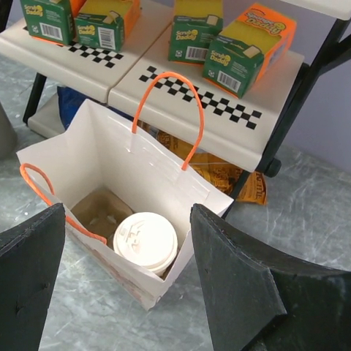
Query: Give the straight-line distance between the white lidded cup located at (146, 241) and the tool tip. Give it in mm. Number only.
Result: 259
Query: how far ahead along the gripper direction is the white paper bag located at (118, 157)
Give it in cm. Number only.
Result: 19.7
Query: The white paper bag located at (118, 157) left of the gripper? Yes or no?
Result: Yes
